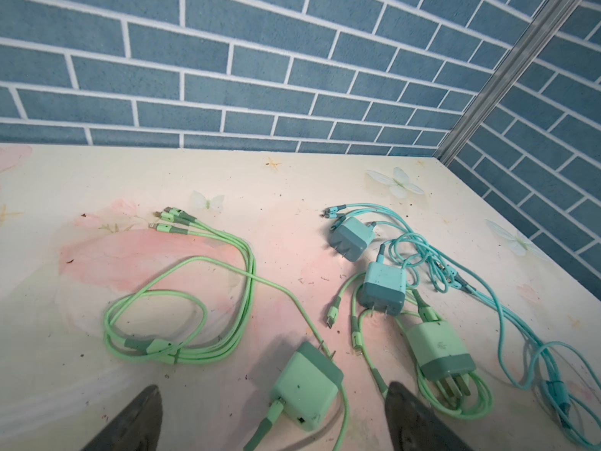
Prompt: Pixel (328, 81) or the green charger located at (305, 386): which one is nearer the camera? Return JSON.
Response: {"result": "green charger located at (305, 386)"}

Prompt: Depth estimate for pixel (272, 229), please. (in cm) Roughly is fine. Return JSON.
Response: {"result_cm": 33}

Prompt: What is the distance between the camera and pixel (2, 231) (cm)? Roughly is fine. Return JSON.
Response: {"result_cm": 21}

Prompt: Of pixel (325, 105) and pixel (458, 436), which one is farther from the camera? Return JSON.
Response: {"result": "pixel (325, 105)"}

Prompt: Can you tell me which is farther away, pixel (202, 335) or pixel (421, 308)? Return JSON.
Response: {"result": "pixel (421, 308)"}

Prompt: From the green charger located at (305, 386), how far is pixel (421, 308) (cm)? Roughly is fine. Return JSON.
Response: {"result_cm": 16}

